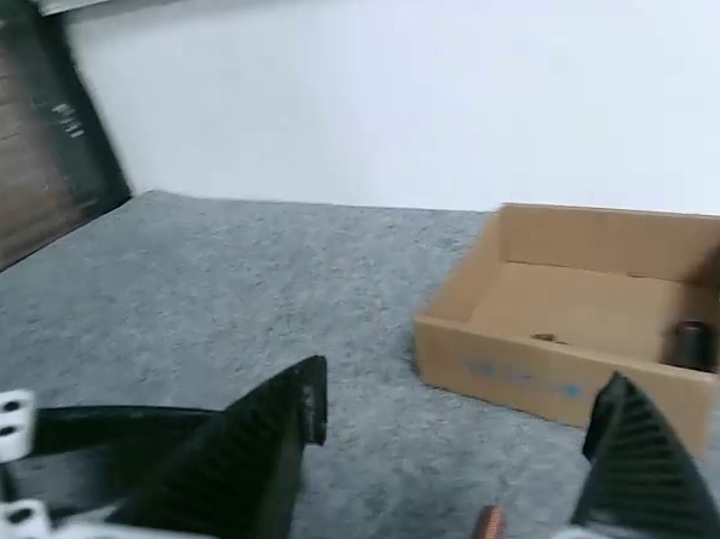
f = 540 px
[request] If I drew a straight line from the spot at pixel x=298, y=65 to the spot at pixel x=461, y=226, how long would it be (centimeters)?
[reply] ~22 cm
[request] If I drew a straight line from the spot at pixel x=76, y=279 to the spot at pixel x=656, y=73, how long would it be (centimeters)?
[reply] ~55 cm
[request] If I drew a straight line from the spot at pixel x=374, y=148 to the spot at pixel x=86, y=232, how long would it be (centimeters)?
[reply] ~38 cm
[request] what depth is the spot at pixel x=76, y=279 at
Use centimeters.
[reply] ~57 cm
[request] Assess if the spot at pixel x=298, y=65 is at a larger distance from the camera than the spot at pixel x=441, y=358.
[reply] yes
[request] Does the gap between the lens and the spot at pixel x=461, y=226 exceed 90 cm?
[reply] no
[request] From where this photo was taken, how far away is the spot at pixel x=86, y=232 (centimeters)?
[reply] ~68 cm
